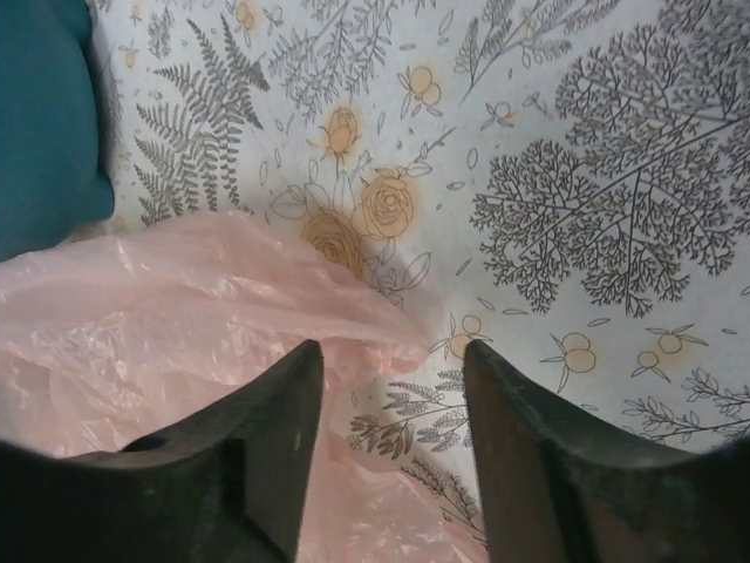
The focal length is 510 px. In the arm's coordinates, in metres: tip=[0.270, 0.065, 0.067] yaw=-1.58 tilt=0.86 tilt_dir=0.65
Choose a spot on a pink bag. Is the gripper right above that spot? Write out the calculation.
Pink bag: pixel (70, 346)
Spot straight below the gripper: (487, 303)
Offset right in the image ~ -0.185 m
Offset up in the image ~ -0.032 m
Image right, in the arm's axes = (cos(yaw), sin(yaw)) = (cos(-1.58), sin(-1.58)) = (-0.009, -1.000)
Image up, in the arm's axes = (-sin(yaw), cos(yaw)) = (1.000, -0.009)
Move = offset right * image right + offset up * image up = -0.185 * (-0.009, -1.000) + (-0.032) * (1.000, -0.009) = (-0.030, 0.185) m
Goal = tip + move = (0.270, 0.065) + (-0.030, 0.185) = (0.240, 0.250) m
Length of the move = sqrt((-0.030)**2 + 0.185**2) = 0.187 m
Lined up (within 0.02 m)? 0.187 >= 0.02, so no
